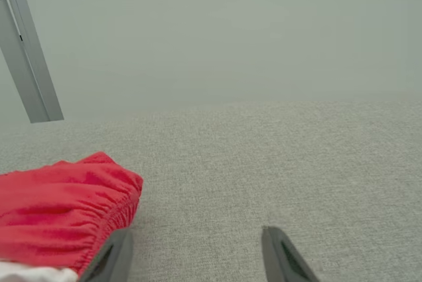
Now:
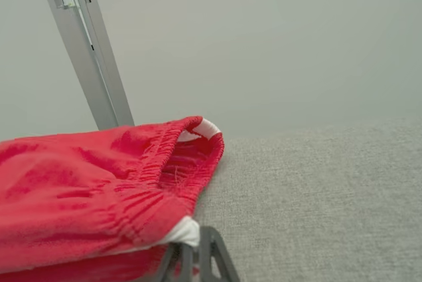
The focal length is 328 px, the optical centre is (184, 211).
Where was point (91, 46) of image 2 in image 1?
[20, 37]
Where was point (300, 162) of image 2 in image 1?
[173, 122]
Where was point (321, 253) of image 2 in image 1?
[170, 165]
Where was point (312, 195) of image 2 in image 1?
[173, 138]
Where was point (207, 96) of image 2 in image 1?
[124, 85]
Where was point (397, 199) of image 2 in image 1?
[221, 139]
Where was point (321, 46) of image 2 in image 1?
[214, 49]
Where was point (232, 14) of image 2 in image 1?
[142, 19]
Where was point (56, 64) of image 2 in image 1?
out of view
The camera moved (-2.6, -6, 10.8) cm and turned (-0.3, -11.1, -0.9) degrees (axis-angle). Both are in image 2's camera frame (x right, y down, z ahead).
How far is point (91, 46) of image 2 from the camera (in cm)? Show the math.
In image 1: (20, 37)
Lens distortion: small
Without the rotation = (20, 37) rotated by (0.3, 11.1, 0.9) degrees = (95, 45)
Disparity in x = 95 - 91 = 4 px, too small to triangulate
Depth by eye ≈ 52.7 cm
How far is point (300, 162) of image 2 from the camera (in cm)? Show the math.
In image 1: (173, 122)
Lens distortion: small
Without the rotation = (173, 122) rotated by (0.3, 11.1, 0.9) degrees = (238, 119)
Disparity in x = 238 - 300 = -62 px
Pixels from centre = 238 - 184 = 54 px
Depth = (focal length × move right - pixels from centre × move ahead) / disparity = (328 × (-2.6) - 54 × 10.8) / (-62) = (-852.8 - 583.2) / (-62) = -1436 / (-62) = 23.2 cm
